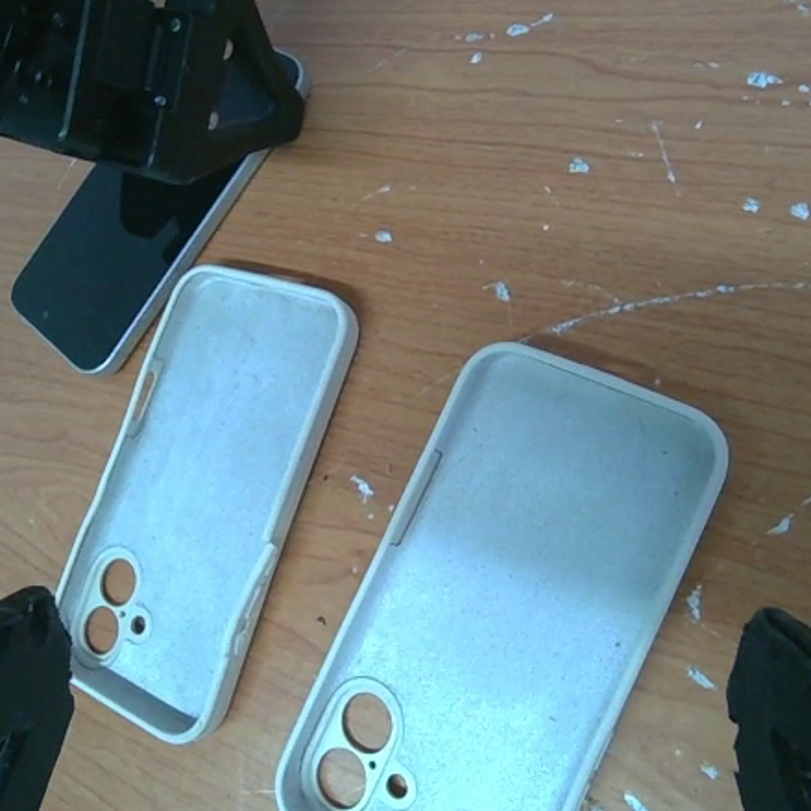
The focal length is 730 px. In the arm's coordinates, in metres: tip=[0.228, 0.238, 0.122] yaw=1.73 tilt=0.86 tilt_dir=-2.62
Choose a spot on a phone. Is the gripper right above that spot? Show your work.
Phone: pixel (111, 257)
Where the gripper would land: (566, 616)
Error right in the picture ≈ -0.164 m
Error up in the picture ≈ 0.135 m
Picture right, in the arm's axes = (cos(yaw), sin(yaw)) = (cos(1.73), sin(1.73)) = (-0.159, 0.987)
Picture up, in the arm's axes = (-sin(yaw), cos(yaw)) = (-0.987, -0.159)
Move = error right × picture right + error up × picture up = -0.164 × (-0.159, 0.987) + 0.135 × (-0.987, -0.159) = (-0.107, -0.183) m
Goal = tip + move = (0.228, 0.238) + (-0.107, -0.183) = (0.121, 0.055) m
Length of the move = √((-0.107)² + (-0.183)²) = 0.212 m
Lined up (within 0.02 m)? 0.212 ≥ 0.02, so no
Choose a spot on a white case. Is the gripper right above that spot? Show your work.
White case: pixel (248, 359)
Where the gripper would land: (566, 616)
Error right in the picture ≈ -0.105 m
Error up in the picture ≈ 0.088 m
Picture right, in the arm's axes = (cos(yaw), sin(yaw)) = (cos(1.73), sin(1.73)) = (-0.159, 0.987)
Picture up, in the arm's axes = (-sin(yaw), cos(yaw)) = (-0.987, -0.159)
Move = error right × picture right + error up × picture up = -0.105 × (-0.159, 0.987) + 0.088 × (-0.987, -0.159) = (-0.070, -0.118) m
Goal = tip + move = (0.228, 0.238) + (-0.070, -0.118) = (0.158, 0.120) m
Length of the move = √((-0.070)² + (-0.118)²) = 0.137 m
Lined up (within 0.02 m)? 0.137 ≥ 0.02, so no
